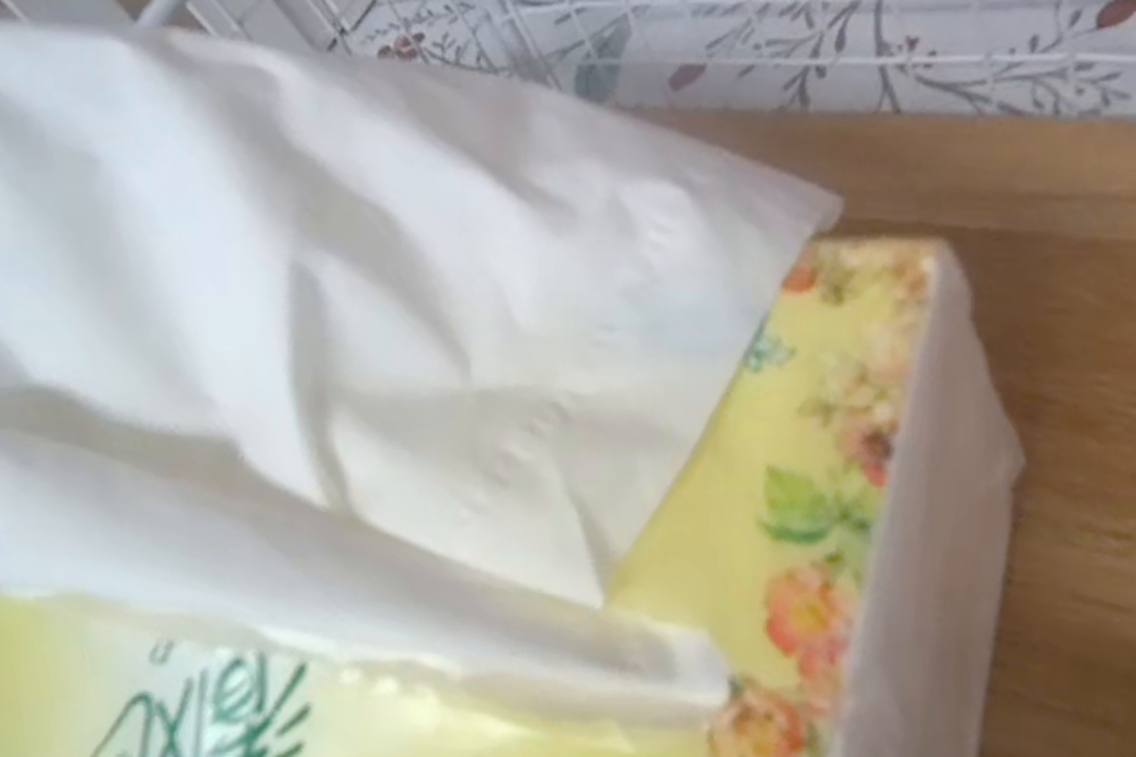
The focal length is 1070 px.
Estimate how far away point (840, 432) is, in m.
0.100
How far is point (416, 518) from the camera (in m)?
0.099
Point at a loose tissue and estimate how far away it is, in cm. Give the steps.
Position in the image: (159, 307)
Edges: (133, 605), (240, 41)
Size in pixels = √((240 − 133)² + (605 − 41)²) = 574 px
Real size ≈ 5.7 cm
Depth = focal length × real size / size in pixels = 1070 × 5.7 / 574 = 10.6 cm
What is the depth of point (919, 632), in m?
0.104
